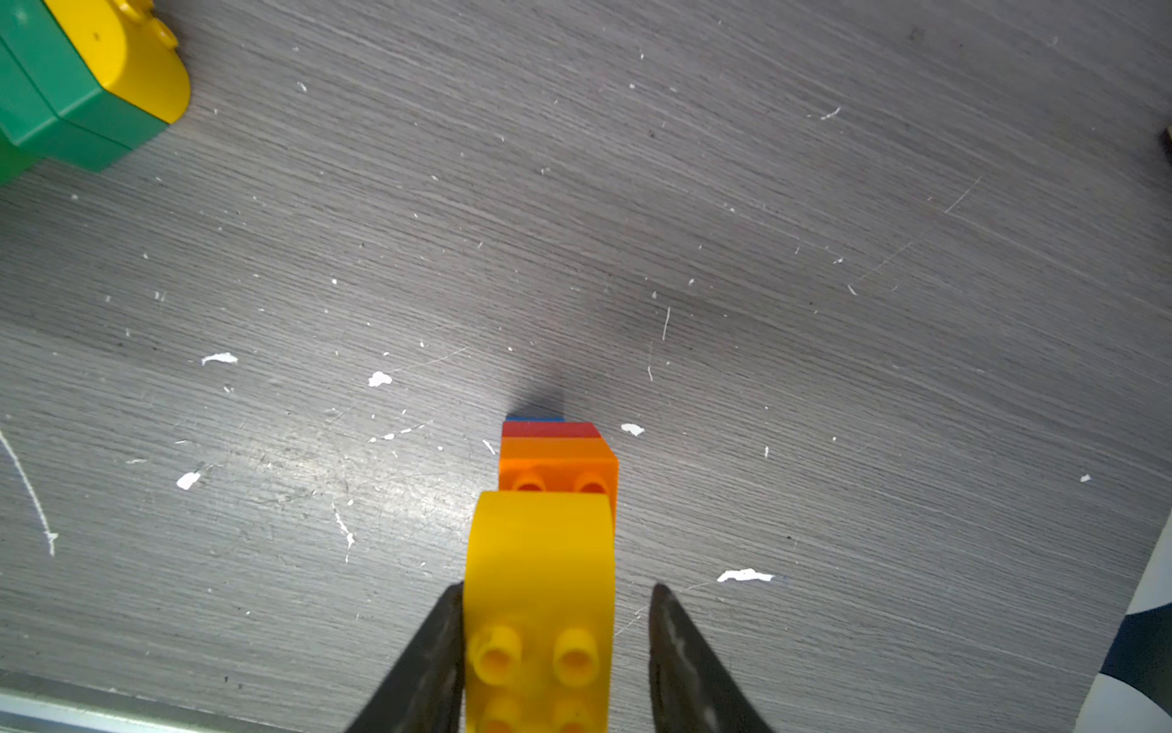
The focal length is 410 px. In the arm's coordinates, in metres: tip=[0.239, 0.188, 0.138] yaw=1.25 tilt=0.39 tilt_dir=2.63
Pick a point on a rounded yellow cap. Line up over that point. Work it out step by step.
Rounded yellow cap: at (539, 557)
Where the gripper would land: (568, 604)
Offset right in the picture ≈ -0.007 m
Offset up in the picture ≈ 0.017 m
Picture right, in the arm's axes = (cos(yaw), sin(yaw)) = (cos(1.25), sin(1.25)) = (0.315, 0.949)
Picture up, in the arm's axes = (-sin(yaw), cos(yaw)) = (-0.949, 0.315)
Move = offset right · picture right + offset up · picture up = -0.007 · (0.315, 0.949) + 0.017 · (-0.949, 0.315) = (-0.018, -0.001) m
New position = tip + move = (0.239, 0.188) + (-0.018, -0.001) = (0.221, 0.187) m
Length of the move = √((-0.018)² + (-0.001)²) = 0.018 m
Lined up to begin with (within 0.02 m)? 0.018 < 0.02, so yes
